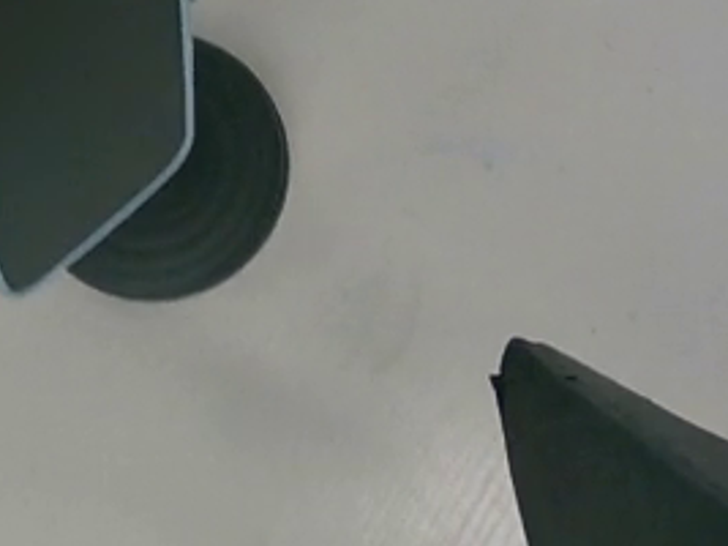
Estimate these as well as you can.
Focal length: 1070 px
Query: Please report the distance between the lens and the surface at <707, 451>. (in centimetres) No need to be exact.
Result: 11
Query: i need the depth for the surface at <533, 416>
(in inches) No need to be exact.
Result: 5
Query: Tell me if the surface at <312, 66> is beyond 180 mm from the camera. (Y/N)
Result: Y
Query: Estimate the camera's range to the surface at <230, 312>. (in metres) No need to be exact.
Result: 0.44
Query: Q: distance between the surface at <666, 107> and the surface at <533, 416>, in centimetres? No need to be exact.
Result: 34
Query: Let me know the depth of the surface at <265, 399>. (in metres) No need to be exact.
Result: 0.44
